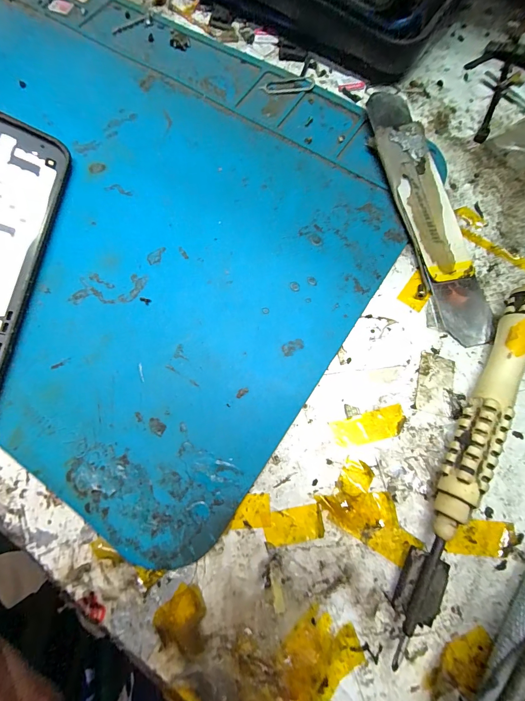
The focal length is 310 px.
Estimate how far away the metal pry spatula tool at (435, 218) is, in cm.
12.6
